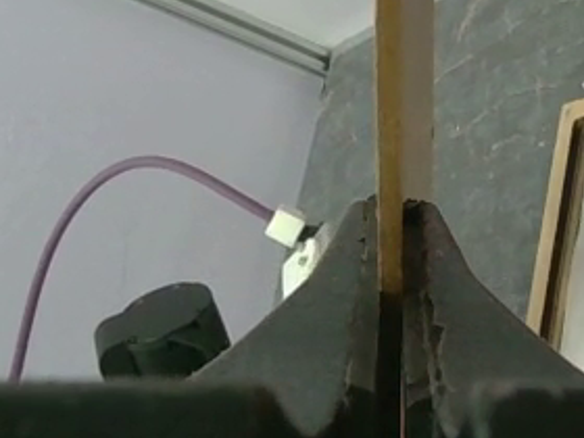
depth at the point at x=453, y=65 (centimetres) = 79.5
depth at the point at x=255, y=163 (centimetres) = 109.6
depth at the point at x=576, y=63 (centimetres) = 63.3
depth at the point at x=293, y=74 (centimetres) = 112.2
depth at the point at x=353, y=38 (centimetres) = 103.0
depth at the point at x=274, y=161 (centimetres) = 110.6
